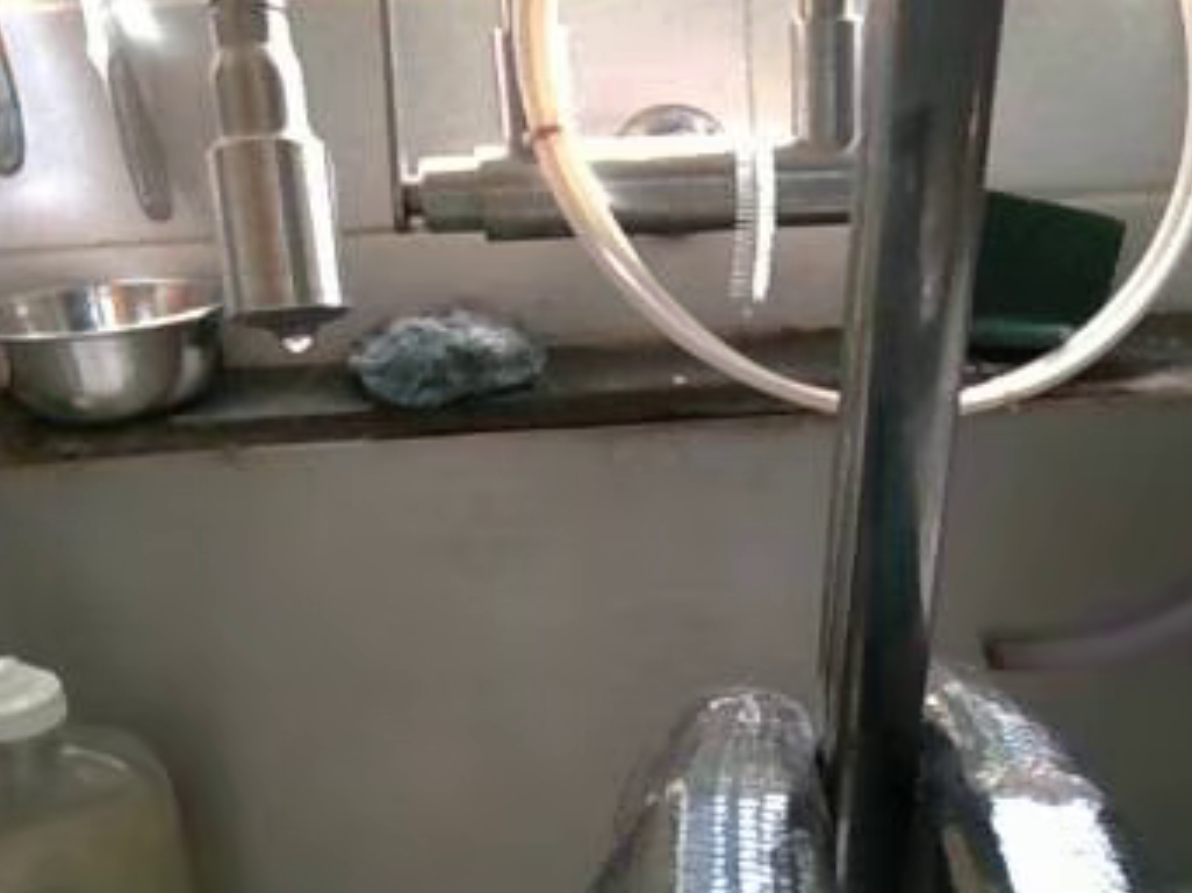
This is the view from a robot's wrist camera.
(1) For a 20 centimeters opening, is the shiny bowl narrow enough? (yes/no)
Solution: yes
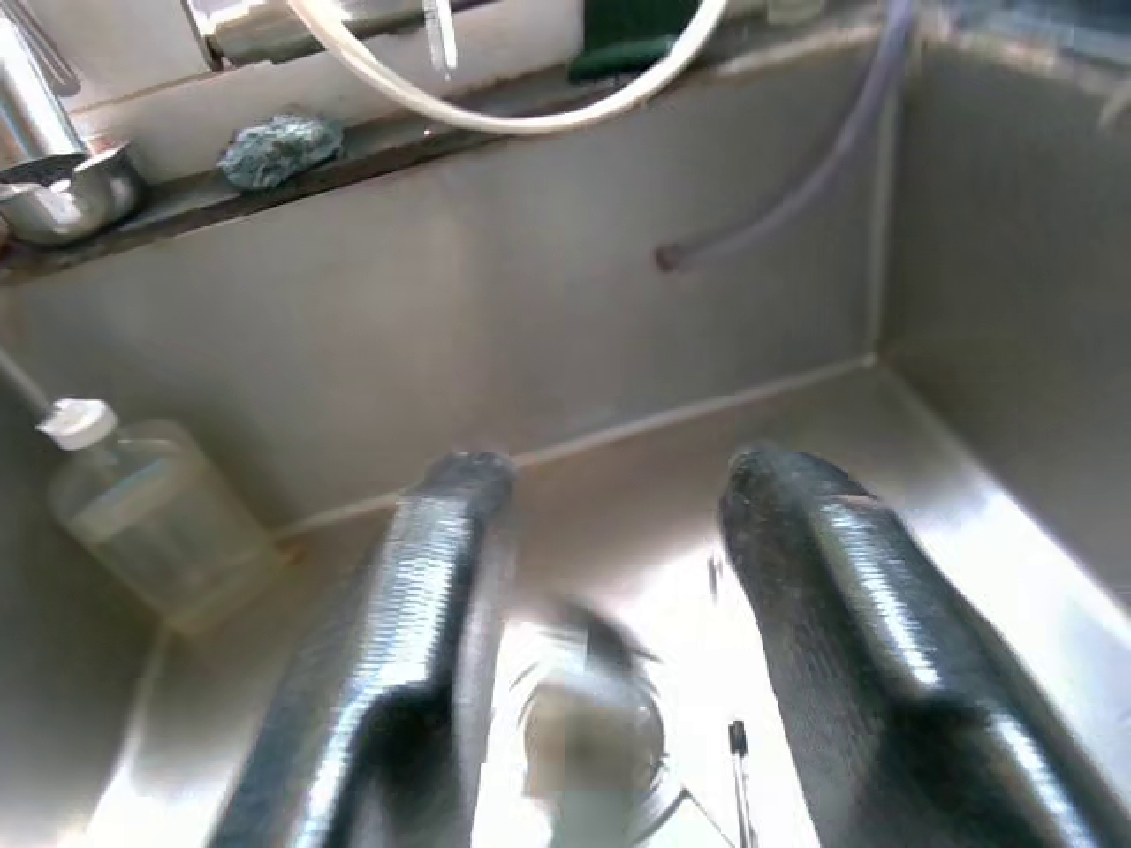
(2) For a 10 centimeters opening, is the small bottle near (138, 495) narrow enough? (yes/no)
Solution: yes
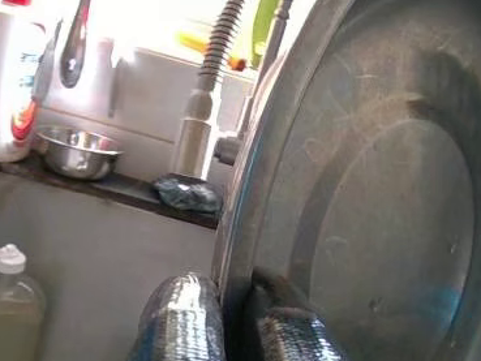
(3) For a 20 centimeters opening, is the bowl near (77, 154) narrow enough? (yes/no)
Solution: yes
